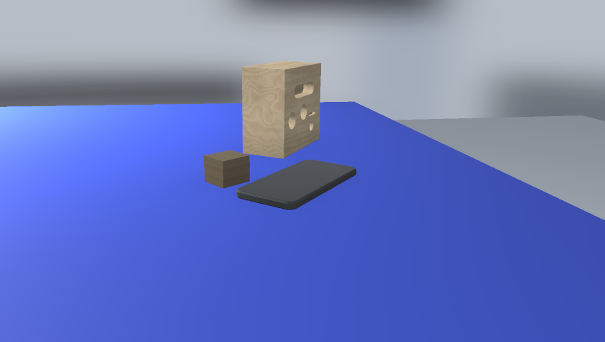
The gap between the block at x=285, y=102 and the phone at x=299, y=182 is 0.041 m.
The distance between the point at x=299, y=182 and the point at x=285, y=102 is 0.143 m.
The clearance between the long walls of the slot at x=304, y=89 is 0.017 m.
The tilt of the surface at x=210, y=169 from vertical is 0 deg.
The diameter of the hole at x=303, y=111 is 0.022 m.
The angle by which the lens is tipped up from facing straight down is 73 deg.
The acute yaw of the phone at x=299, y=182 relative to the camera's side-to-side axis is 59 deg.
